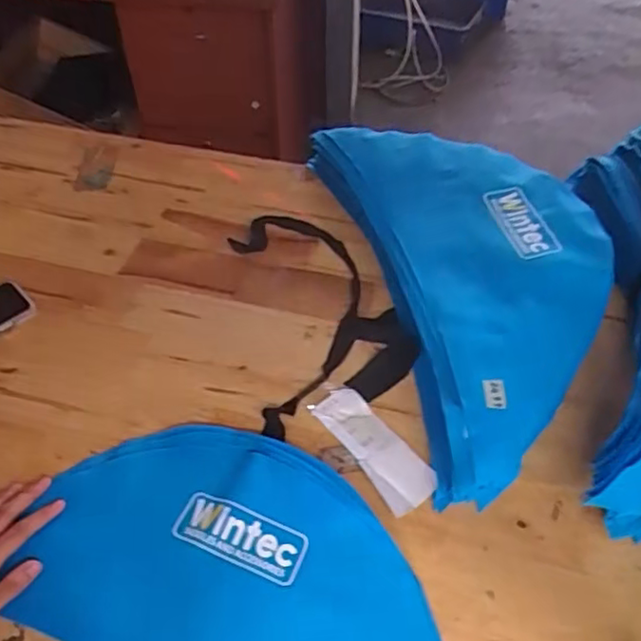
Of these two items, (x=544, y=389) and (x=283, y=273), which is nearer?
(x=544, y=389)

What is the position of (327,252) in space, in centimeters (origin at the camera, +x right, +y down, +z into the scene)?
(0.9, -9.6, 89.3)

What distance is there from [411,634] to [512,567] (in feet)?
0.404

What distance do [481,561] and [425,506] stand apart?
72 millimetres

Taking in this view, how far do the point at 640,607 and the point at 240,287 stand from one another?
1.853 ft

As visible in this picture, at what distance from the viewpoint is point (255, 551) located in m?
0.590

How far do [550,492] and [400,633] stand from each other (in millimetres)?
216

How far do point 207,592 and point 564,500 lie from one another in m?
0.360

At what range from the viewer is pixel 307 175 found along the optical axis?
0.996 m

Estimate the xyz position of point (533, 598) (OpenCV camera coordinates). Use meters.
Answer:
(0.195, 0.255, 0.577)

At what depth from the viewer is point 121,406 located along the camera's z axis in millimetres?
713

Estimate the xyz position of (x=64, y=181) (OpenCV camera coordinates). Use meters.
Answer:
(-0.394, -0.213, 0.986)

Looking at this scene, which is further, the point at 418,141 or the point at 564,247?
the point at 418,141

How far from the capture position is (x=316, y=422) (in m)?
0.695

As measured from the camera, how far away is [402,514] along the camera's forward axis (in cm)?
62.6

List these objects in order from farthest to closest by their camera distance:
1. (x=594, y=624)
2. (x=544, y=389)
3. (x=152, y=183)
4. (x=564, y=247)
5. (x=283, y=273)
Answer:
(x=152, y=183) → (x=283, y=273) → (x=564, y=247) → (x=544, y=389) → (x=594, y=624)

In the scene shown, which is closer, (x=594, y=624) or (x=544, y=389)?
(x=594, y=624)

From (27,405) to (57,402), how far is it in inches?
1.33

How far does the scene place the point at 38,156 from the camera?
103.0cm

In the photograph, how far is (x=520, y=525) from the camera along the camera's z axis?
2.041 ft

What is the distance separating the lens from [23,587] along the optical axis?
571mm

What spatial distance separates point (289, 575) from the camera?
22.70 inches

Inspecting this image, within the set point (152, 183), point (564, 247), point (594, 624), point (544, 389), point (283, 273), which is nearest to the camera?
point (594, 624)
